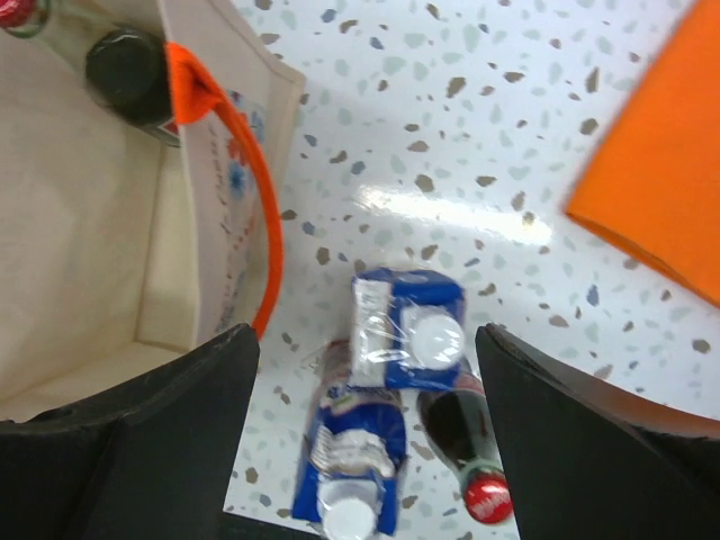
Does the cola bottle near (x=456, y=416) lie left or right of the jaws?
Right.
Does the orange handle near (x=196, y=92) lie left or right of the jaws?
Left.
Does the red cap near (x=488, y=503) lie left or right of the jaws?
Right.
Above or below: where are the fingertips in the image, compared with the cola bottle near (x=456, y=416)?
Above.
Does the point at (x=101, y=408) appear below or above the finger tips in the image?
Below.
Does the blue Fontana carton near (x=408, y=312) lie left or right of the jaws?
Right.
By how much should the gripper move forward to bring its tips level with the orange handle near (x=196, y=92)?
130 mm.
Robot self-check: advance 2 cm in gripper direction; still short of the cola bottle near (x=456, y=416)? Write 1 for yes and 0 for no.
1
